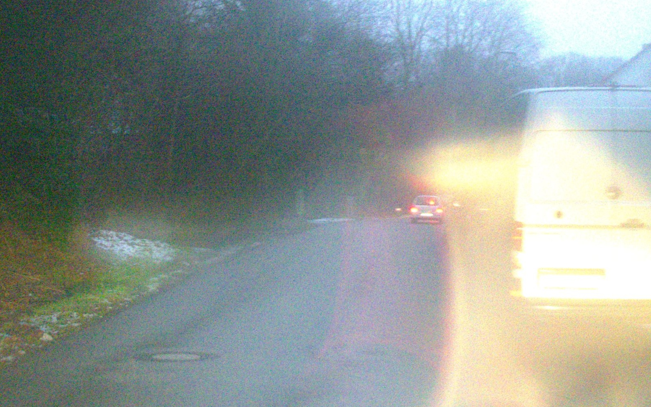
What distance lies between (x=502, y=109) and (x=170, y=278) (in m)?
10.4

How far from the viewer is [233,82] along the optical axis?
35.8 m

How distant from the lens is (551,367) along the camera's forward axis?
1280cm

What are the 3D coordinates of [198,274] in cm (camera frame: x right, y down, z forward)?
(-216, 119, 2377)

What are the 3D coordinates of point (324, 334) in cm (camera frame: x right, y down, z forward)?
(-2, 136, 1468)

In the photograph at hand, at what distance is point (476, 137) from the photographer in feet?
42.7

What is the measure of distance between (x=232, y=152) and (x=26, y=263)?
24.5 m

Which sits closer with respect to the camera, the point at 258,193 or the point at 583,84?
the point at 583,84

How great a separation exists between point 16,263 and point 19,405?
1255cm

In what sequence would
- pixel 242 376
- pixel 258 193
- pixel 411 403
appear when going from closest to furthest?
pixel 411 403
pixel 242 376
pixel 258 193

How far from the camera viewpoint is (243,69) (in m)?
36.2

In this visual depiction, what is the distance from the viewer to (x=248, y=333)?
48.3 feet

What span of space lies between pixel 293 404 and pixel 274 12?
35975mm

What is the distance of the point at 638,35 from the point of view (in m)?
13.0

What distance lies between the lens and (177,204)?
1391 inches

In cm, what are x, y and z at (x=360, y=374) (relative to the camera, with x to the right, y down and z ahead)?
(28, 140, 1155)

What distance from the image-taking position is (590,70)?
1291cm

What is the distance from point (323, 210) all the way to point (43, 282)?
51756 millimetres

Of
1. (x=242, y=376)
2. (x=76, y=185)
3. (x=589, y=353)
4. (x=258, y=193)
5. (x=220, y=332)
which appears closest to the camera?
(x=242, y=376)

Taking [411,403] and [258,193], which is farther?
[258,193]

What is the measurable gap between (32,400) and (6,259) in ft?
39.9

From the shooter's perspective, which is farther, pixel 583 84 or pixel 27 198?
pixel 27 198

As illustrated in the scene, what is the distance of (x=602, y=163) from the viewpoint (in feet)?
42.3
